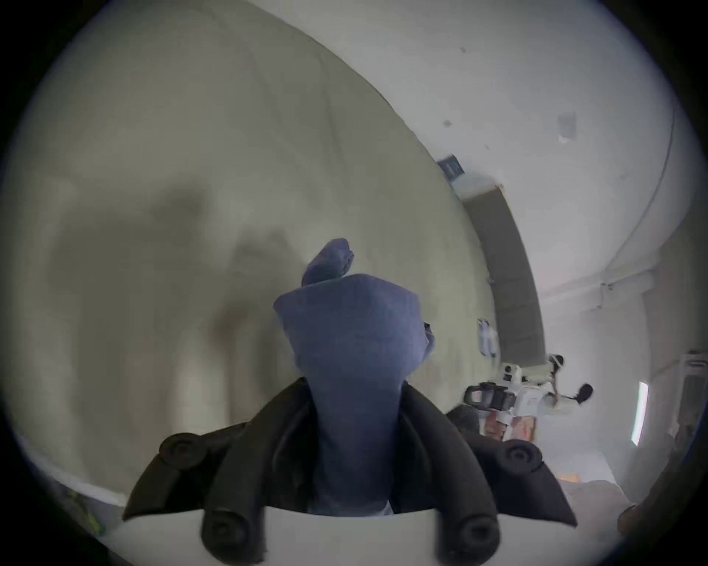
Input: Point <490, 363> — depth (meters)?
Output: Approximately 0.828 m
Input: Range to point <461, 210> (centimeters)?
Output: Approximately 108.4 cm
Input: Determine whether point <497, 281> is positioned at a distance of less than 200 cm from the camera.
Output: Yes
